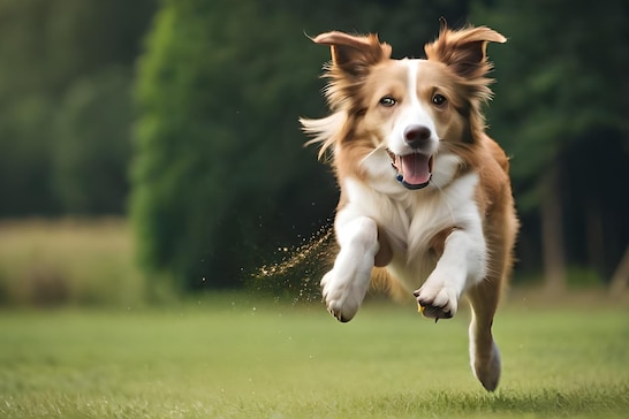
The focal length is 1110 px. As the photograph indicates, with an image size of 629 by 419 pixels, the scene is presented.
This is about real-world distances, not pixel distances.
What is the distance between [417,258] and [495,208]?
2.22 feet

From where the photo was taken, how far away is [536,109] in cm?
1696

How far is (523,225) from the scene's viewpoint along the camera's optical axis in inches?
715

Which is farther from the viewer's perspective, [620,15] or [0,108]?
[0,108]

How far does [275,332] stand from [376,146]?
8746mm

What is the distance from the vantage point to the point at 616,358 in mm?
8493

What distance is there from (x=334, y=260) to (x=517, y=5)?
38.5 ft

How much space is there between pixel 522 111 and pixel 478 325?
11.5m

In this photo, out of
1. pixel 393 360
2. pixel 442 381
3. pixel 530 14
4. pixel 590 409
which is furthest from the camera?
pixel 530 14

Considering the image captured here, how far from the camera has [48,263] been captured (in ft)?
69.6

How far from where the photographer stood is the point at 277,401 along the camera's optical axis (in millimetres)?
6196

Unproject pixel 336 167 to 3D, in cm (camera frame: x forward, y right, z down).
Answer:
(594, 12, -23)

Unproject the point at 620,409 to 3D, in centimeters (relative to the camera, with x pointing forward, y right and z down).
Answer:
(532, 147, 96)

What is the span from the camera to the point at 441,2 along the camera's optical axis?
15069mm

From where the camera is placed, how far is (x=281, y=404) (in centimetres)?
601

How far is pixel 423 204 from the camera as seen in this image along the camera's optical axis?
5.50 m

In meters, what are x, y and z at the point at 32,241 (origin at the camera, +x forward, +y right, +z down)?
(21.95, -5.59, 0.63)

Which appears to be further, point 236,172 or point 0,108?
point 0,108

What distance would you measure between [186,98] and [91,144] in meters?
11.9

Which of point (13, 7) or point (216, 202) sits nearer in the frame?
point (216, 202)

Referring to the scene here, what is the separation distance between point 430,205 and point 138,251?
1443cm

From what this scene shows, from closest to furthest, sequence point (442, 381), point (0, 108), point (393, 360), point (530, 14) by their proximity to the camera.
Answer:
point (442, 381) < point (393, 360) < point (530, 14) < point (0, 108)

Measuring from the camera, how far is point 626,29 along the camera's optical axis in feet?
55.9
